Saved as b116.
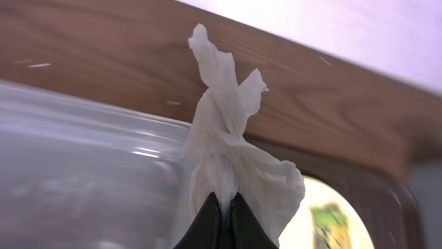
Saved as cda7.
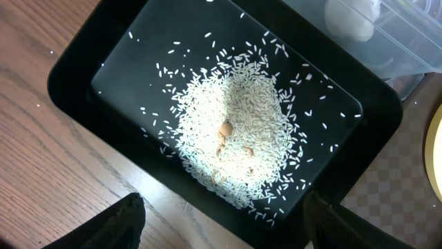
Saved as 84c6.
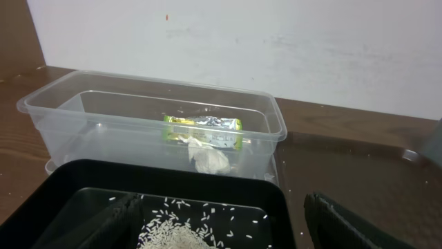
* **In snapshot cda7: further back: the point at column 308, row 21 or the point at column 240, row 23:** point at column 240, row 23
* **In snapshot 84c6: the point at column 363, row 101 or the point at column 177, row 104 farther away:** point at column 363, row 101
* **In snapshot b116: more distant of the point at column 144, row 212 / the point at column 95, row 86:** point at column 95, row 86
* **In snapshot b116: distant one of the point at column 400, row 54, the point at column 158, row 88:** point at column 400, row 54
